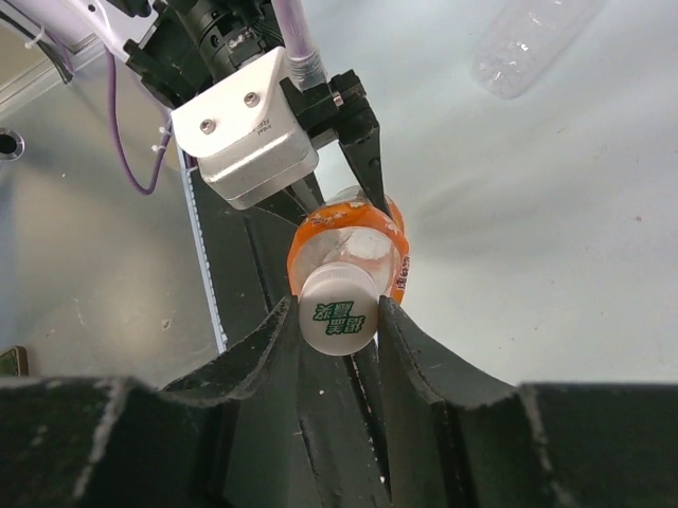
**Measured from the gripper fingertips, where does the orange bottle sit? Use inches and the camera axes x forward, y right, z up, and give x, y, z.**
(-0.3, 0.0, -0.2)

